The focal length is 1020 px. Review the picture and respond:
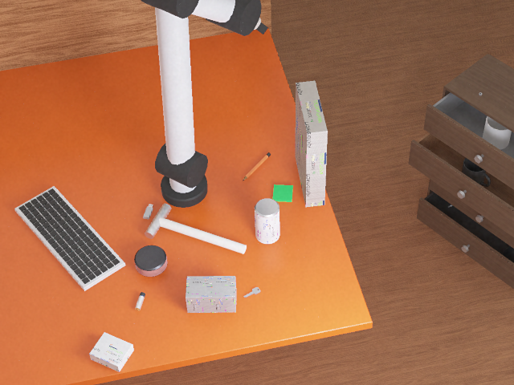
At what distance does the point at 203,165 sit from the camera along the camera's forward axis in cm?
280.0

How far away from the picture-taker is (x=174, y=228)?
2775 millimetres

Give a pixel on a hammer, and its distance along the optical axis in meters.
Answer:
[189,231], 2.762 meters

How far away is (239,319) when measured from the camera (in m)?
2.601

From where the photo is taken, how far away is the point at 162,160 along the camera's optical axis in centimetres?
277.2

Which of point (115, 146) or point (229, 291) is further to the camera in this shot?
point (115, 146)

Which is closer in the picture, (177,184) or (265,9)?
(177,184)

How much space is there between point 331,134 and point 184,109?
163.2 centimetres

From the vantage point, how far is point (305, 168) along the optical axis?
273.1 centimetres

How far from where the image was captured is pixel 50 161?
9.763 ft

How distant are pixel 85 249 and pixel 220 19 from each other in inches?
28.43

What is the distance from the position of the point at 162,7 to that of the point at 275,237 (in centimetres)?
71.7

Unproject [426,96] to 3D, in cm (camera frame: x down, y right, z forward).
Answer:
(-40.5, 71.3, 430.0)

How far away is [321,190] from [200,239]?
0.357m

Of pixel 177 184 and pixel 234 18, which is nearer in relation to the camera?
pixel 234 18

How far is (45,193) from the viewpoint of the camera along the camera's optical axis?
2.873m

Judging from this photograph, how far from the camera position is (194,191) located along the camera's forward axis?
2.841 meters

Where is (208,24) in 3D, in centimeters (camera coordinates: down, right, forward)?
(-54.1, -15.6, 328.2)
